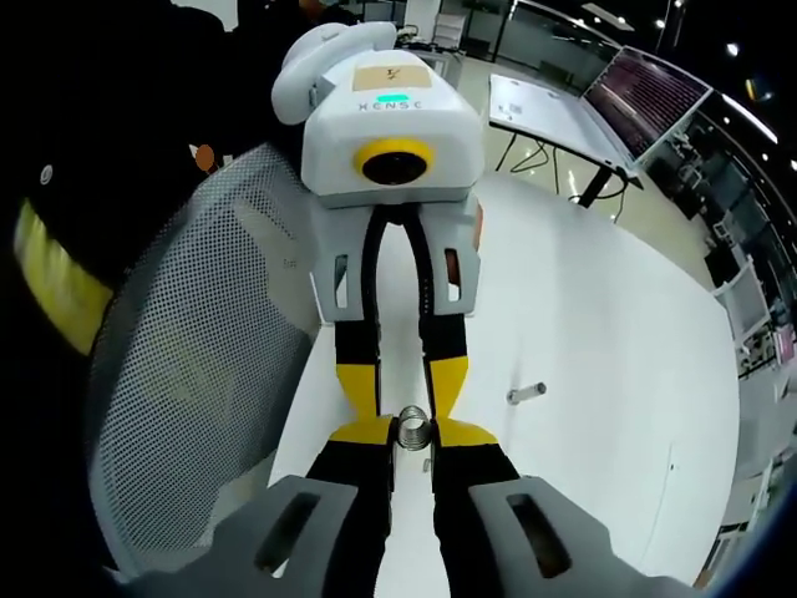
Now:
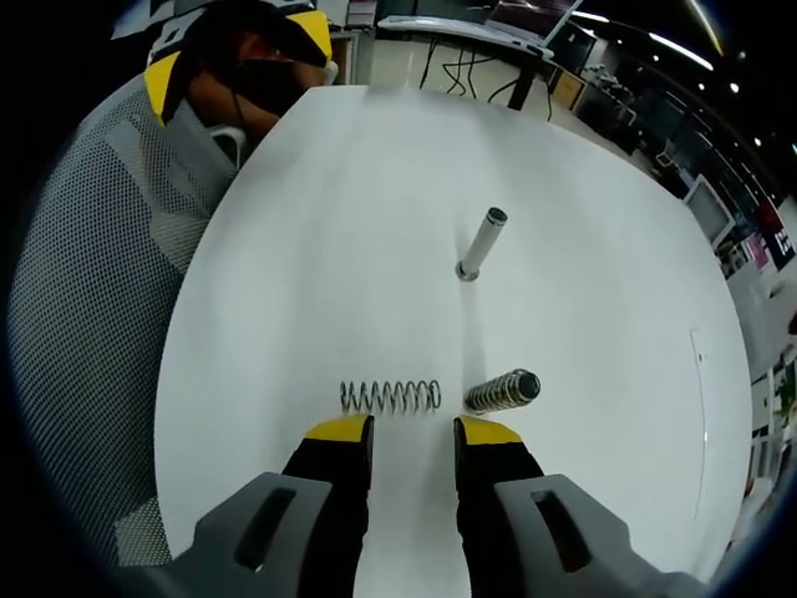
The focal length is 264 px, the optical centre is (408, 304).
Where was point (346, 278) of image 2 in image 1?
hidden
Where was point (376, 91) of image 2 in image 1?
hidden
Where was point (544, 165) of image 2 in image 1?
[599, 290]
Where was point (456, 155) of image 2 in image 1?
[531, 282]
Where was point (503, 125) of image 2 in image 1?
[576, 236]
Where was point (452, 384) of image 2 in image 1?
hidden
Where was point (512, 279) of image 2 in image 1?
[540, 406]
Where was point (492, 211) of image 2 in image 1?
[539, 386]
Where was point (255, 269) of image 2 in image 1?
hidden
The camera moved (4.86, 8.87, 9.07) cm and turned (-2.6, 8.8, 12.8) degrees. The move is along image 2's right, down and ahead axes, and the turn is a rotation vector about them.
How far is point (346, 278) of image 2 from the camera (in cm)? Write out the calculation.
Same point in image 1: hidden, so can't triangulate
Depth ≈ 16.8 cm
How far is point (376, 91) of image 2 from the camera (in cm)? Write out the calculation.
Same point in image 1: hidden, so can't triangulate
Depth ≈ 33.3 cm
